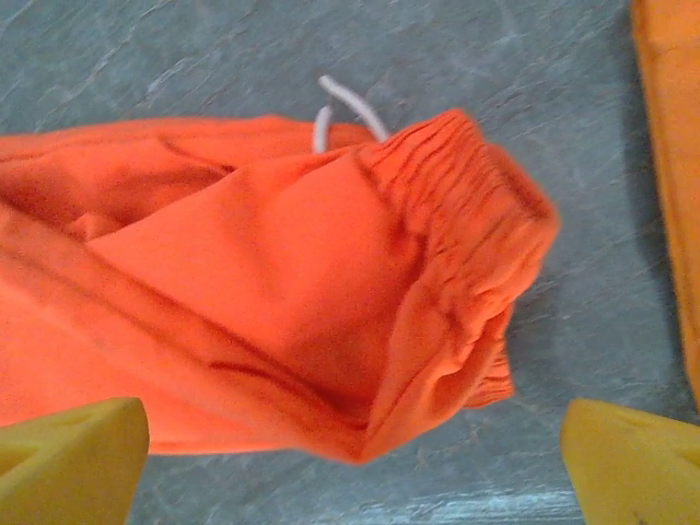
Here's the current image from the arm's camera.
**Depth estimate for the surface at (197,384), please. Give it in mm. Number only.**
156

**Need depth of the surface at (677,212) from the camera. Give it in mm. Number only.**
164

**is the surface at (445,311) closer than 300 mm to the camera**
yes

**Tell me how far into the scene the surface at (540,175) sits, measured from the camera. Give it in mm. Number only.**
199

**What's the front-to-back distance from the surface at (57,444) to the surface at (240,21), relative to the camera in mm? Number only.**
170

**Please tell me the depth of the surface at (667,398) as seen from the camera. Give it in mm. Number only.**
188

